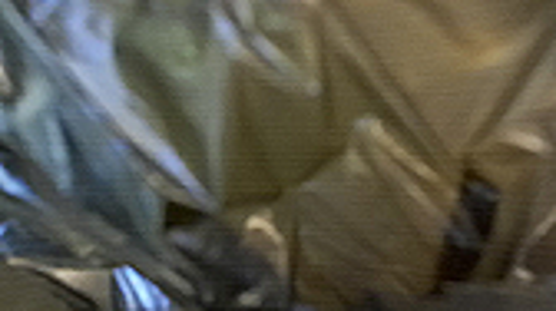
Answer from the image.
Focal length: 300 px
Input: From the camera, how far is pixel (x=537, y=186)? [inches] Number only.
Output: 4.2
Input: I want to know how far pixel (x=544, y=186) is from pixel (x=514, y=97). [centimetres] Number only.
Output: 3.4
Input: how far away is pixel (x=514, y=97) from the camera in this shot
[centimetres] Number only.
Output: 10.4
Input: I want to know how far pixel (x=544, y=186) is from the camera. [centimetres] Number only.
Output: 10.7
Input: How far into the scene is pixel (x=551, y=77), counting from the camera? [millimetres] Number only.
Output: 108
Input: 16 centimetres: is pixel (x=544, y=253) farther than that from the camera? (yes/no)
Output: No
